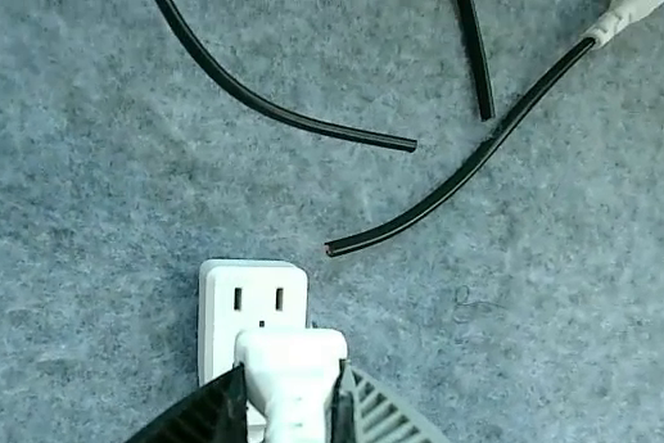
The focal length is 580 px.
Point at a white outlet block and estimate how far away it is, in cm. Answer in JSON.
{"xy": [253, 298], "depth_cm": 16.2}
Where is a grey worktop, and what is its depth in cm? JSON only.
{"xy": [35, 253], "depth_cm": 16.4}
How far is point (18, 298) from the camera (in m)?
0.163
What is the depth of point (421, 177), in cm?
20.0
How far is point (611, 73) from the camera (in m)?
0.225
